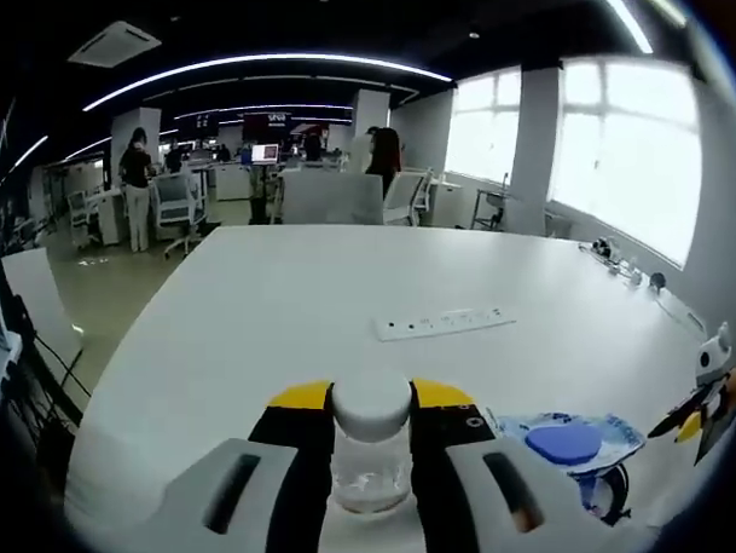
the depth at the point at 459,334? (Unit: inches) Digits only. 16.1
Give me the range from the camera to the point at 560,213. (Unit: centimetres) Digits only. 200.0
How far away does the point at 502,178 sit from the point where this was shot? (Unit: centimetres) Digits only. 288.7
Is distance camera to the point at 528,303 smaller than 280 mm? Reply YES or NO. NO
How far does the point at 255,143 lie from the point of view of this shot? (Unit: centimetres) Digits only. 274.0
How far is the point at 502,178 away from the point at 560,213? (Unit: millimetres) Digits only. 1125
